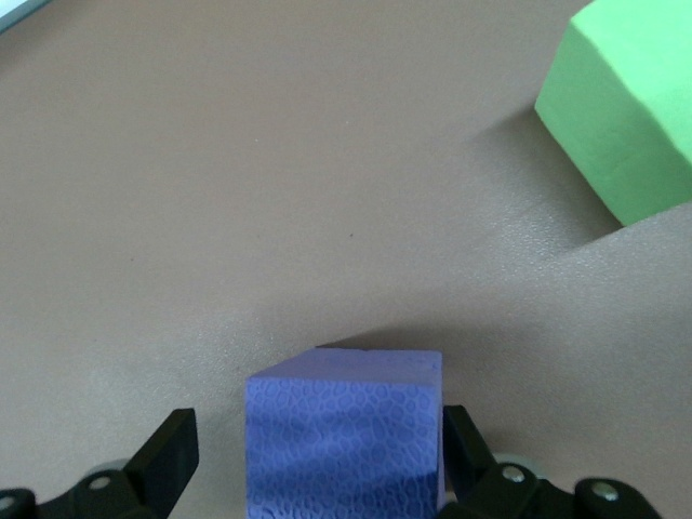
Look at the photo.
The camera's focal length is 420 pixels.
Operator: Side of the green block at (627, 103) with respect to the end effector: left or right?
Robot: Right
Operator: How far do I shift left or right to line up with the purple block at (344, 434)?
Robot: Right: 0.009 metres
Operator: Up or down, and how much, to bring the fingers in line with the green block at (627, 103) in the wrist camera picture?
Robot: Up: 0.108 metres
